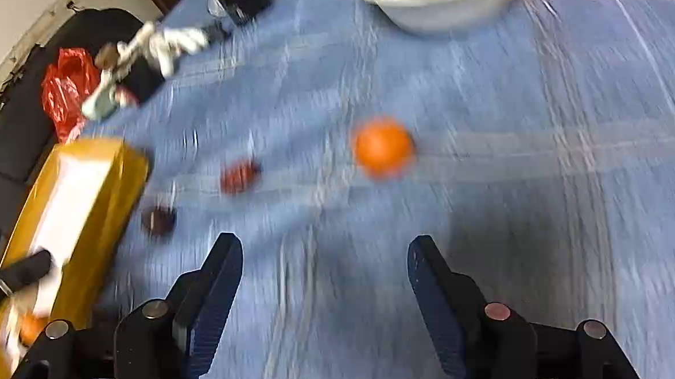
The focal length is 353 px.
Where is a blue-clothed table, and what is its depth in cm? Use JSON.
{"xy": [586, 155], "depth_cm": 15.4}
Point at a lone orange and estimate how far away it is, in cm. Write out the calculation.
Pixel: (382, 147)
Opposite edges: (354, 158), (412, 137)
Apparent size = √((412 - 354)² + (158 - 137)²) = 62 px
Real size ≈ 3.5 cm
Depth = focal length · real size / apparent size = 353 · 3.5 / 62 = 19.9 cm
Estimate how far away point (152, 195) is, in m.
0.30
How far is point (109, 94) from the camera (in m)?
0.44
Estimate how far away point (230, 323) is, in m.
0.19
